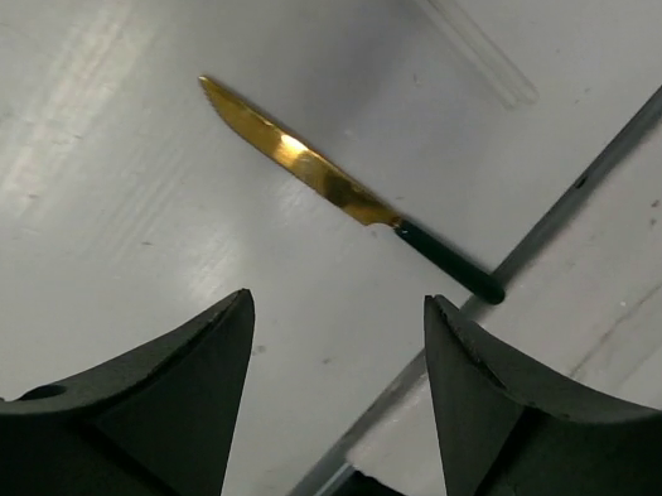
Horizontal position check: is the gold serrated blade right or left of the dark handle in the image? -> Left
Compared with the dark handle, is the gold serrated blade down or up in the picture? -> Up
